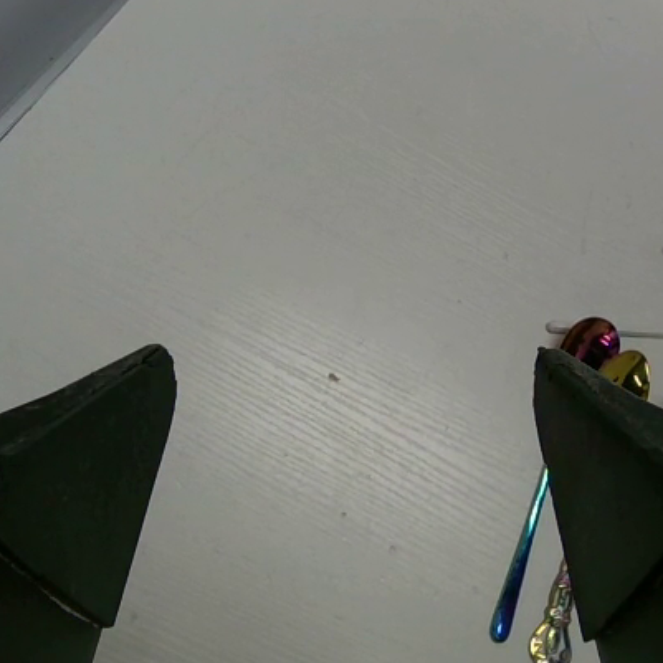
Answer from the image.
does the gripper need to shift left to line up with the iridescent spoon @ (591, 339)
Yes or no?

No

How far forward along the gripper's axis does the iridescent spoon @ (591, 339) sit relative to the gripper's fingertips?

6 in

